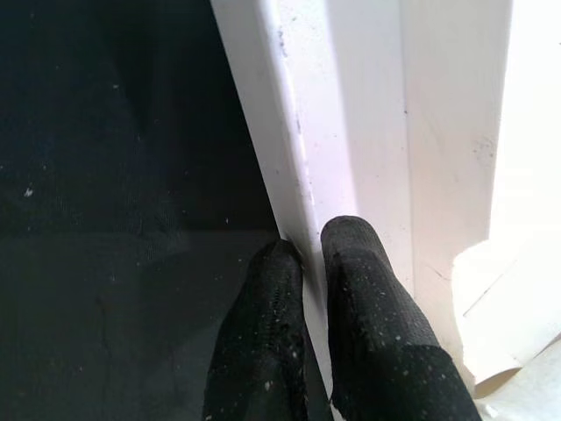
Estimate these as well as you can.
How far from the camera would you say point (108, 242) is in inches? Format: JSON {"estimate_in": 4.6}
What's the difference between how far point (111, 382) is and how far point (304, 244) is from the camera in inches? Format: JSON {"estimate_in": 1.9}
What's the distance to point (299, 283) from the camera position in inches? Format: JSON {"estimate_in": 3.0}
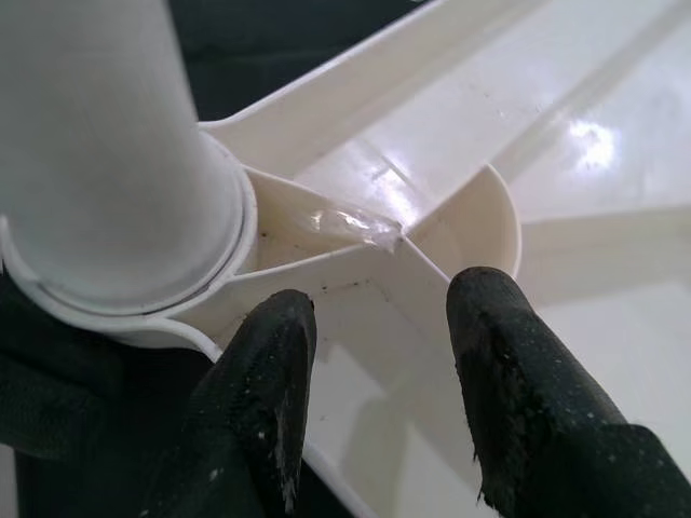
How far from the camera would you say point (619, 130) is in inches? Format: JSON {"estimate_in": 8.5}
What's the difference between how far point (649, 147) is and how far point (281, 326) is from the camera in inches? Format: JSON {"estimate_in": 5.3}
What's the distance to point (191, 221) from the camera position in inches? Format: JSON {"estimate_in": 3.9}
